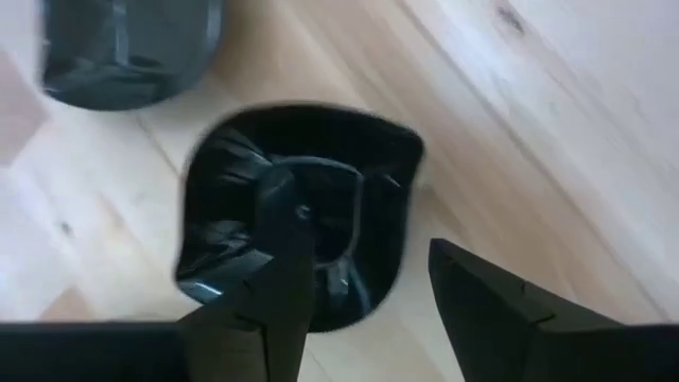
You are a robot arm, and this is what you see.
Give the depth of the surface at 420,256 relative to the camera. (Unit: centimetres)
13.9
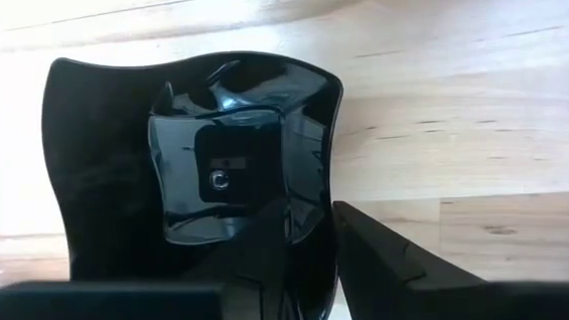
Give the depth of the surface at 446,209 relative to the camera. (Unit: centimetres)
11.1
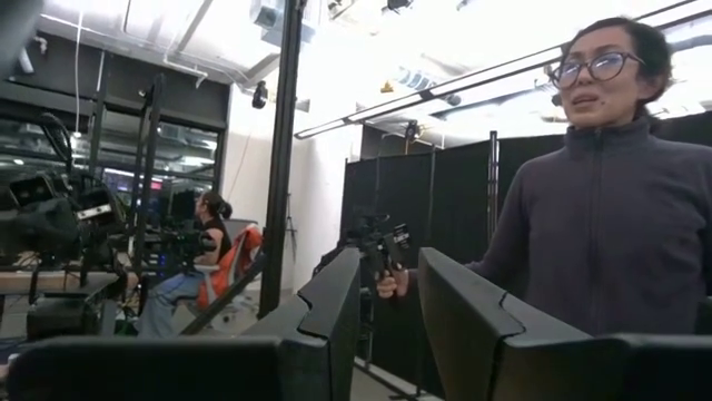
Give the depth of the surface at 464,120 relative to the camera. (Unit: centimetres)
367.1
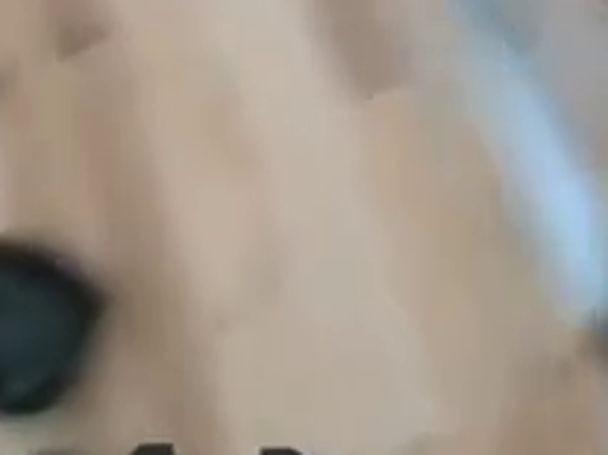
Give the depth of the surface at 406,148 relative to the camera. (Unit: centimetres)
45.4
